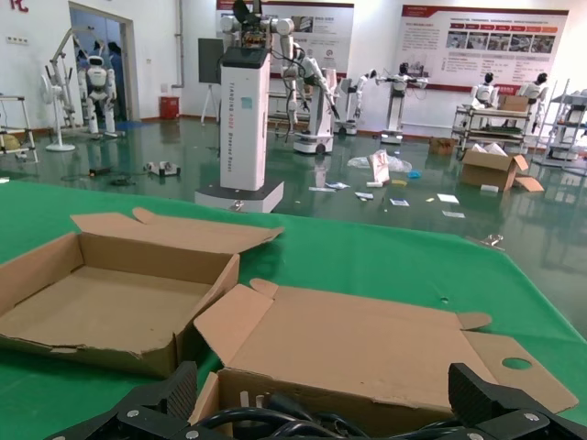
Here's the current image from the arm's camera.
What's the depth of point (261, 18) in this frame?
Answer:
2.44 m
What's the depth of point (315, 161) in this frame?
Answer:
5.05 m
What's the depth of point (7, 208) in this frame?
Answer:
0.71 m
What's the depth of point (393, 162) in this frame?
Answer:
4.95 m
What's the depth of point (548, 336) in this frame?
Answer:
0.44 m
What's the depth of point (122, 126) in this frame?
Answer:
6.72 m
